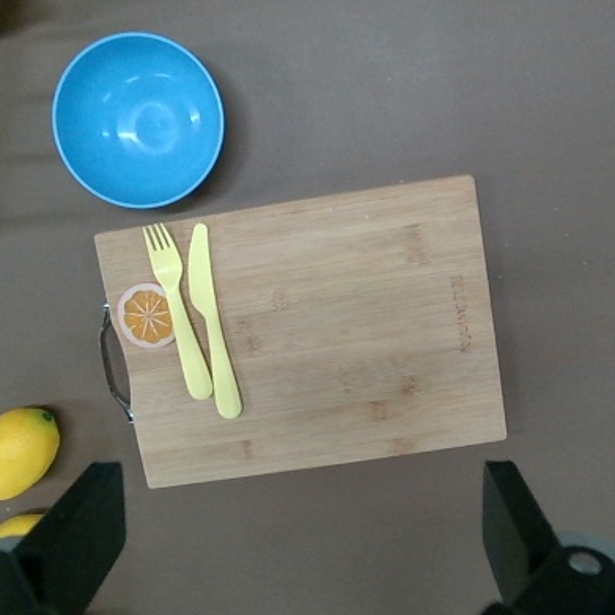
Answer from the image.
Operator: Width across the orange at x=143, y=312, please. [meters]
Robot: Approximately 0.045 meters
